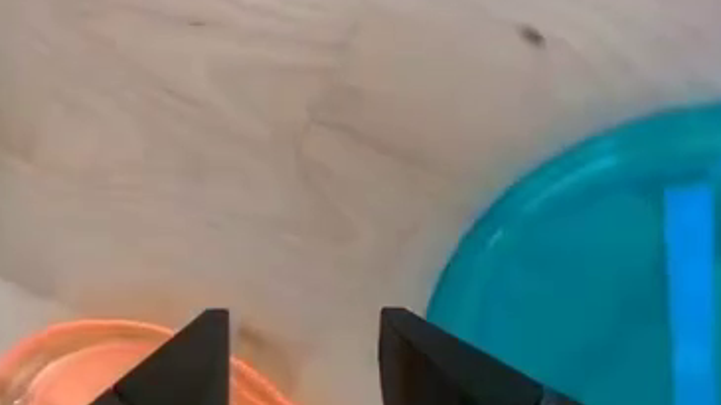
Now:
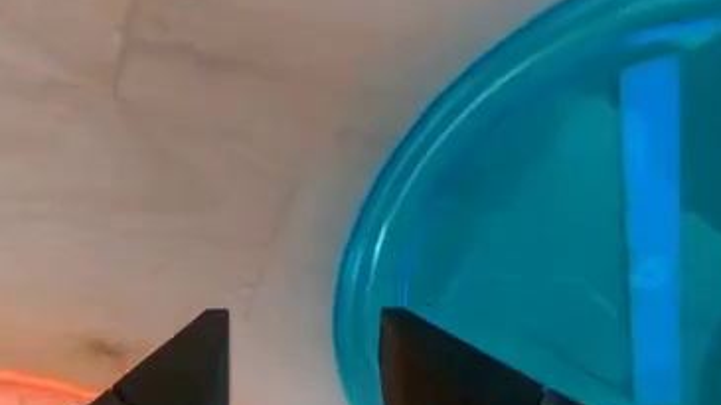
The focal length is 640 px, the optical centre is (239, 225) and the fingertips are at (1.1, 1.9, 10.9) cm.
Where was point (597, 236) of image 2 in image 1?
[649, 317]
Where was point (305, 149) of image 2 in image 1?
[416, 208]
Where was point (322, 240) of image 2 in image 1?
[419, 278]
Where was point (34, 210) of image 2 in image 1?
[225, 221]
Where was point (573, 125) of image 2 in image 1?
[625, 222]
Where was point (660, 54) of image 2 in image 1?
[697, 179]
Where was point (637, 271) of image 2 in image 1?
[678, 350]
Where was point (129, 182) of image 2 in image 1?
[293, 212]
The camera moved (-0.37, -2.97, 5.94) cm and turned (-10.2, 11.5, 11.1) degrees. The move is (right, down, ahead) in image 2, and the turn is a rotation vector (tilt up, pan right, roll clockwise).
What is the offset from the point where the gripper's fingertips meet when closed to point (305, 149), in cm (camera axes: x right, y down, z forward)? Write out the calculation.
In image 1: (416, 208)
Lens distortion: small
Corrected for the turn = (416, 208) rotated by (10.2, -11.5, -11.1) degrees = (269, 74)
Parallax in y = 74 − 149 = -75 px
Pixels from centre = 74 − 225 = -151 px
Depth = (focal length × move down − pixels from centre × move ahead) / parallax = (640 × (-2.97) − (-151) × 5.94) / (-75) = (-1900.8 − (-896.94)) / (-75) = -1003.86 / (-75) = 13.4 cm
Right of the camera = (x − centre x) × depth / focal length = (305 − 239) × 13.4 / 640 = 1.4 cm
Down from the camera = (y − centre y) × depth / focal length = (149 − 225) × 13.4 / 640 = -1.6 cm
From the fingertips = (right, down, depth) − fingertips = (1.4, -1.6, 13.4) − (1.1, 1.9, 10.9) = (0.3, -3.5, 2.5) cm
Between the fingers? no
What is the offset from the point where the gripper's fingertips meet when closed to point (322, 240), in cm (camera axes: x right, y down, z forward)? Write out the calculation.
In image 1: (419, 278)
Lens distortion: small
Corrected for the turn = (419, 278) rotated by (10.2, -11.5, -11.1) degrees = (283, 142)
Parallax in y = 142 − 240 = -98 px
Pixels from centre = 142 − 225 = -83 px
Depth = (focal length × move down − pixels from centre × move ahead) / parallax = (640 × (-2.97) − (-83) × 5.94) / (-98) = (-1900.8 − (-493.02)) / (-98) = -1407.78 / (-98) = 14.4 cm
Right of the camera = (x − centre x) × depth / focal length = (322 − 239) × 14.4 / 640 = 1.9 cm
Down from the camera = (y − centre y) × depth / focal length = (240 − 225) × 14.4 / 640 = 0.3 cm
From the fingertips = (right, down, depth) − fingertips = (1.9, 0.3, 14.4) − (1.1, 1.9, 10.9) = (0.8, -1.6, 3.5) cm
Between the fingers? no
